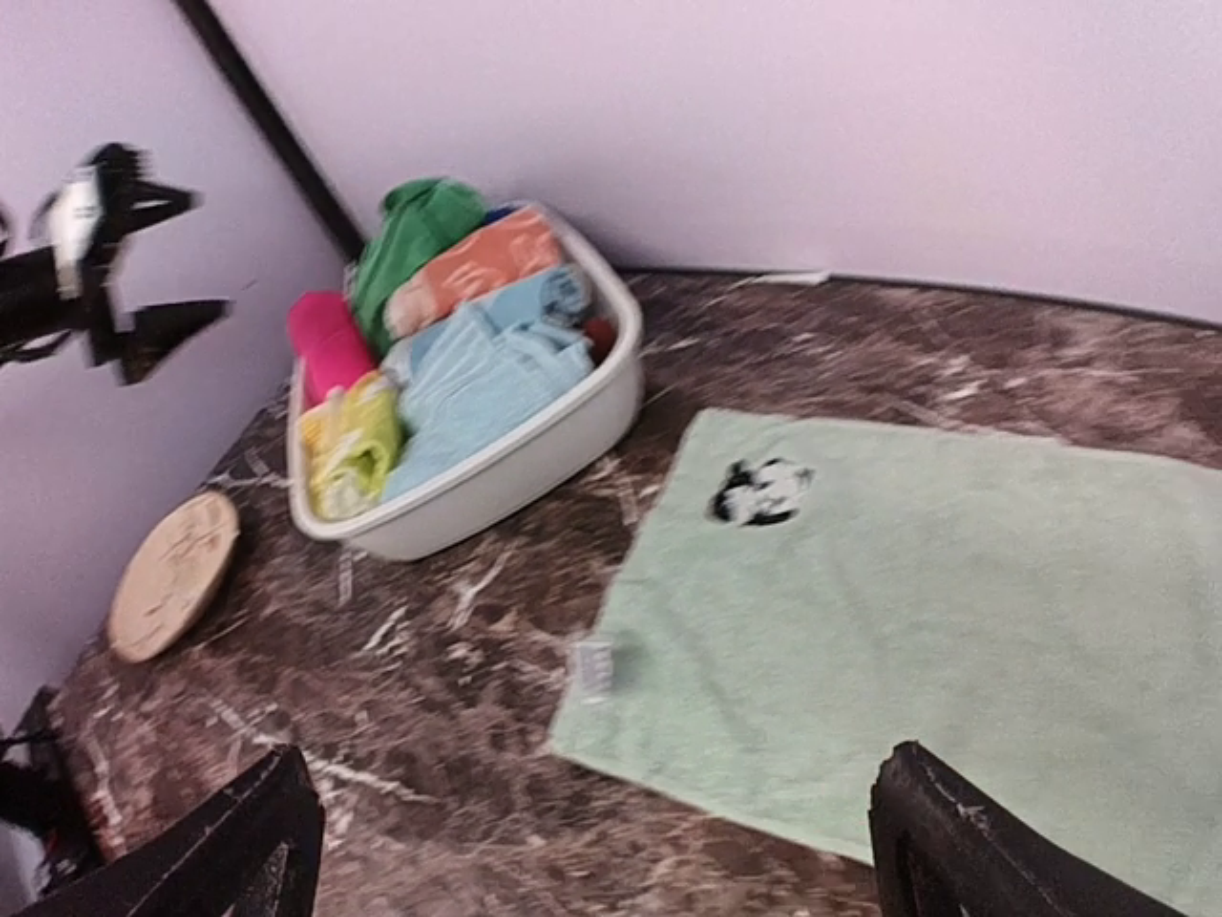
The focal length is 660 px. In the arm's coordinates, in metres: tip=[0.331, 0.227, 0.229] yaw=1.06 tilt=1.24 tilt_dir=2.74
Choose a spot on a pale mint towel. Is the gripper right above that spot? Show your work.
Pale mint towel: pixel (999, 600)
Spot straight below the gripper: (754, 902)
Gap right in the image ≈ 0.144 m
Gap up in the image ≈ 0.117 m
Image right, in the arm's axes = (cos(yaw), sin(yaw)) = (cos(1.06), sin(1.06)) = (0.489, 0.872)
Image up, in the arm's axes = (-sin(yaw), cos(yaw)) = (-0.872, 0.489)
Move = gap right × image right + gap up × image up = 0.144 × (0.489, 0.872) + 0.117 × (-0.872, 0.489) = (-0.032, 0.183) m
Target = tip + move = (0.331, 0.227) + (-0.032, 0.183) = (0.299, 0.410) m
Distance to move = √((-0.032)² + 0.183²) = 0.186 m
Lined up (within 0.02 m)? 0.186 ≥ 0.02, so no
